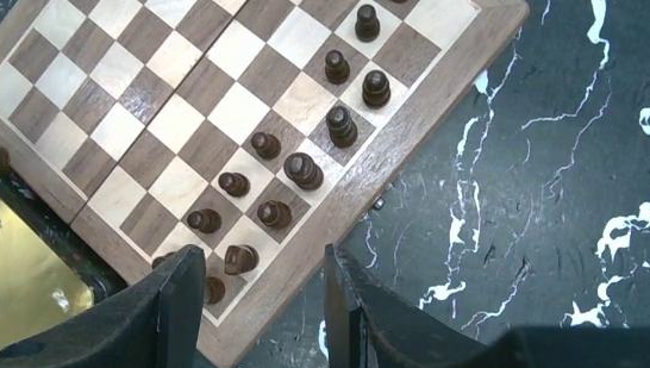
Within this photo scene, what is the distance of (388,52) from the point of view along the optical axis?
1.048ft

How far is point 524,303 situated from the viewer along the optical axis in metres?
0.318

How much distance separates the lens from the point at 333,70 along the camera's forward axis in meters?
0.305

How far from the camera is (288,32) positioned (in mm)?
328

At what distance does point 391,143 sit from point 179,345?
8.75 inches

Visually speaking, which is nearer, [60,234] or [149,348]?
[149,348]

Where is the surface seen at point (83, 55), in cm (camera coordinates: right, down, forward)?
(-16.6, -8.9, 34.5)

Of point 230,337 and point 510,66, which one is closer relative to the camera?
point 230,337

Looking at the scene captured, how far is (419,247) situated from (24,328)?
0.283m

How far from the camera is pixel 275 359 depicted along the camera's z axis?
33.2 centimetres

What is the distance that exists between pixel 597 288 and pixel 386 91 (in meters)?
0.172

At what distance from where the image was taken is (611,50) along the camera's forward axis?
328 mm

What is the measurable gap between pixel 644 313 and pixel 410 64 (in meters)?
0.199

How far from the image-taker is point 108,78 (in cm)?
34.1

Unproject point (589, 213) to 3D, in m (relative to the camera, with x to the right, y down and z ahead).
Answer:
(0.158, 0.018, 0.320)

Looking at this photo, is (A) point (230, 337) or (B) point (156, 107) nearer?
(A) point (230, 337)

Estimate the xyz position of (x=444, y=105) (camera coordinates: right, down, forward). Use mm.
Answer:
(70, -46, 312)

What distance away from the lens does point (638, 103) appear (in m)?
0.323

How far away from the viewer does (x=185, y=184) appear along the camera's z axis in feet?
1.068

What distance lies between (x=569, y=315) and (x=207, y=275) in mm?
220

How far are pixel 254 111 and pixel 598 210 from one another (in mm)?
217
